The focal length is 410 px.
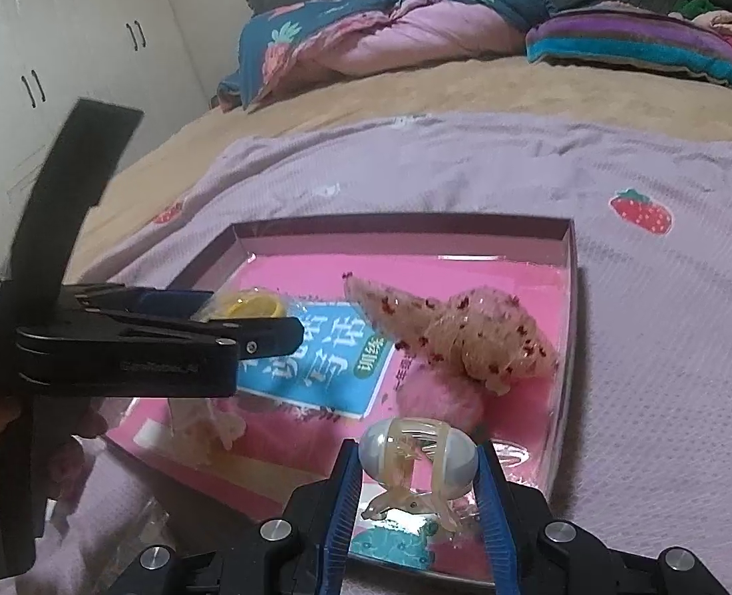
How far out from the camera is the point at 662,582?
4.5cm

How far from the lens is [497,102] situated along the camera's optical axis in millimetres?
622

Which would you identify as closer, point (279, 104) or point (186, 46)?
point (279, 104)

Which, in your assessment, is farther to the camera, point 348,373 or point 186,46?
point 186,46

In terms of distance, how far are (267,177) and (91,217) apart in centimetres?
73.7

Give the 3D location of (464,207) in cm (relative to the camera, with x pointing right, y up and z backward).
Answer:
(8.4, 8.0, -34.5)

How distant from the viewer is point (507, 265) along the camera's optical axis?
0.912 feet

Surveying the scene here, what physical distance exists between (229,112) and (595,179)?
4.787 ft

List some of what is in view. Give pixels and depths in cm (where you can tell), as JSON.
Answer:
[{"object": "tray", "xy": [408, 225], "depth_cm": 30.6}, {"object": "wardrobe", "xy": [22, 48]}, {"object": "lilac strawberry blanket", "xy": [721, 315], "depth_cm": 18.3}]

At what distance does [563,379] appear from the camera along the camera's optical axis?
0.163 m

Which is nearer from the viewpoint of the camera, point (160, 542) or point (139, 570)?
point (139, 570)

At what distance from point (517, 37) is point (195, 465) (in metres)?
1.254

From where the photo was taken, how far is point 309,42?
1.041 m

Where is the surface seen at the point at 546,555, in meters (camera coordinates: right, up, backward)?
(0.034, -0.049, -0.061)

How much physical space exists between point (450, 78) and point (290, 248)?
73.4 centimetres

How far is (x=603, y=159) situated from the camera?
14.42 inches

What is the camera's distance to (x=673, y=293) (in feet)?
0.683

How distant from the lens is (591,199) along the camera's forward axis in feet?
1.016
